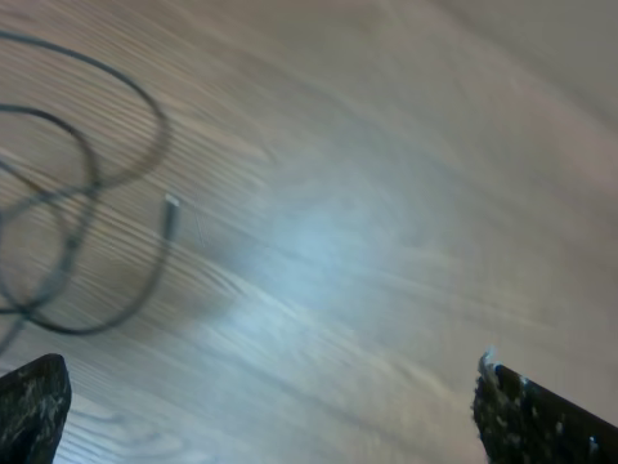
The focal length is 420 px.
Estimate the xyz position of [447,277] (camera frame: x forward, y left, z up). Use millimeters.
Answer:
(466, -149, -50)

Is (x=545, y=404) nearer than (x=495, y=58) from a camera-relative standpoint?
Yes

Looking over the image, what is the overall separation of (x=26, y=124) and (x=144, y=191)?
0.121m

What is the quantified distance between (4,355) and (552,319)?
1.864 feet

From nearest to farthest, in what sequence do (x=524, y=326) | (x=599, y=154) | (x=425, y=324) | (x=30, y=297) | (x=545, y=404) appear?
(x=545, y=404), (x=30, y=297), (x=425, y=324), (x=524, y=326), (x=599, y=154)

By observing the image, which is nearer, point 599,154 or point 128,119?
point 128,119

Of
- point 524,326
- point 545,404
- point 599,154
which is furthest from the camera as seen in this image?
point 599,154

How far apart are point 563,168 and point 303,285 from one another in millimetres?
346

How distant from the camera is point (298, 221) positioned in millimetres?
425

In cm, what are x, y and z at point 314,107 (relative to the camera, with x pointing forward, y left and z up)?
(43.8, -0.5, 12.9)

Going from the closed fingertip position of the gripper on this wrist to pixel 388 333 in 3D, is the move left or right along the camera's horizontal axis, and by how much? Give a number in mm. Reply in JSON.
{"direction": "right", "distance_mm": 90}

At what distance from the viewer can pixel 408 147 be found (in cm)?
46.4

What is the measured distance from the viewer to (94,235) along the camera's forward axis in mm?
372

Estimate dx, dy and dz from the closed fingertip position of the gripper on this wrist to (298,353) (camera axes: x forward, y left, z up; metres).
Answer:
(0.322, 0.003, -0.087)

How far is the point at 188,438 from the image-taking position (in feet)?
1.259

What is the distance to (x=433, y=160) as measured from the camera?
0.471 meters

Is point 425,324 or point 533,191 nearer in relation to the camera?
point 425,324

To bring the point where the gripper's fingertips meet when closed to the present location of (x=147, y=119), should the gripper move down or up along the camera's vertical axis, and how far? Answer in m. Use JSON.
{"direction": "up", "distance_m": 0.142}

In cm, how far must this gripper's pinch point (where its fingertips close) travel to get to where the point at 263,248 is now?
32.2

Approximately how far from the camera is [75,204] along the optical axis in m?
0.369

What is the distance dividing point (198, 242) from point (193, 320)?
2.90 inches

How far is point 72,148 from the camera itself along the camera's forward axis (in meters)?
0.371

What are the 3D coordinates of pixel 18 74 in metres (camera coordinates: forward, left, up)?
(0.362, 0.267, 0.145)

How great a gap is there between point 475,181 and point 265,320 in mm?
280

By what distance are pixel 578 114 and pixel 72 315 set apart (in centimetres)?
60.5

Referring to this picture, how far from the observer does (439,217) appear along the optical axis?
468mm

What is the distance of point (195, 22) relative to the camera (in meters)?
0.410
